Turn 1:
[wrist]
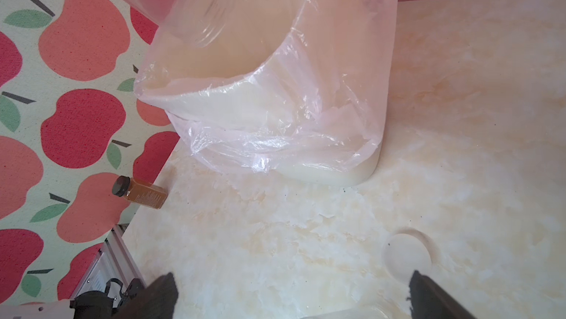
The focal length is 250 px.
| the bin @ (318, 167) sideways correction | right: 2.4 centimeters |
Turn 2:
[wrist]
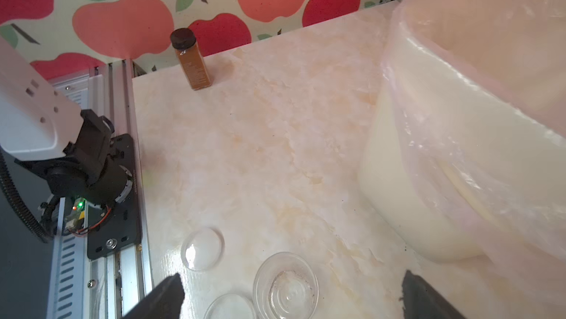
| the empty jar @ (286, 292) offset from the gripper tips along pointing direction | 15.6 centimeters |
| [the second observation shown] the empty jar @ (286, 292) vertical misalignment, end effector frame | down: 22.1 centimeters |
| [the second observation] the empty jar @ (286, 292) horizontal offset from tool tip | left: 0.8 centimeters |
